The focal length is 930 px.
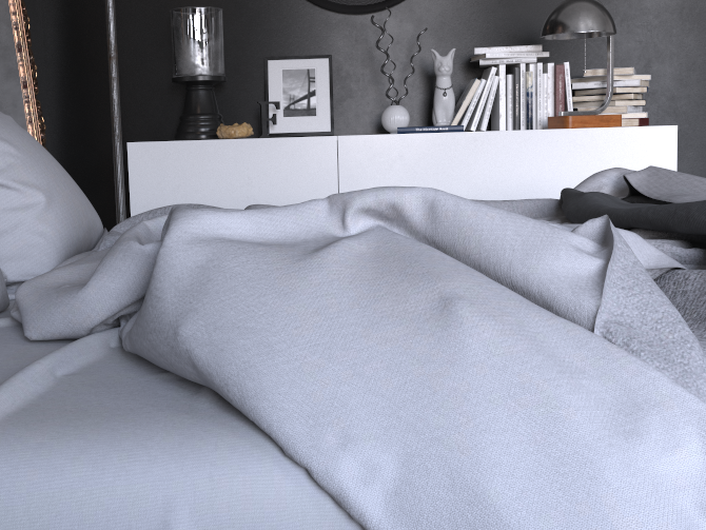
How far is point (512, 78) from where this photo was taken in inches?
173

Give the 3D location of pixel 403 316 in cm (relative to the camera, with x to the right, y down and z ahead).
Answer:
(6, 6, 107)

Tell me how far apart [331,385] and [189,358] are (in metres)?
0.19

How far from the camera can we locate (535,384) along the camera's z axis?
3.20 feet

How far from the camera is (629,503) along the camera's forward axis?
896 millimetres

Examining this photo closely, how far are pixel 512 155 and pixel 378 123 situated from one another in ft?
2.83

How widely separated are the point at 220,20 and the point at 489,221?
3.47m

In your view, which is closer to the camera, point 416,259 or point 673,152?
point 416,259

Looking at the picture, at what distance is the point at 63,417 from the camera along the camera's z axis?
105cm

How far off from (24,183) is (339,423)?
123cm

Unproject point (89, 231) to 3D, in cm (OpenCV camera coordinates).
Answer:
(-63, -8, 219)

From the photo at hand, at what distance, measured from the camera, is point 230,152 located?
13.3 feet

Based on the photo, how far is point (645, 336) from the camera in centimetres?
106

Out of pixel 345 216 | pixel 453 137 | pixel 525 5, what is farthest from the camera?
pixel 525 5

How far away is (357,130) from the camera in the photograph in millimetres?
4724

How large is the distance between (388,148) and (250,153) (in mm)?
605

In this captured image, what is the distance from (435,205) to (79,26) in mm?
3804

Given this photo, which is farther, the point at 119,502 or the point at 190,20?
the point at 190,20

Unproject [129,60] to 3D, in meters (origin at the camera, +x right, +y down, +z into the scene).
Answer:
(-1.13, -1.03, 4.63)

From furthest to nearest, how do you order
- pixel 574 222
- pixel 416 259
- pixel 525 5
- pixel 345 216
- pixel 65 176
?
pixel 525 5 > pixel 65 176 > pixel 574 222 > pixel 345 216 > pixel 416 259

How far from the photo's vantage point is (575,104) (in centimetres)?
455

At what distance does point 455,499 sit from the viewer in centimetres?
92

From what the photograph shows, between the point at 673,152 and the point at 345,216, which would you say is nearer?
the point at 345,216
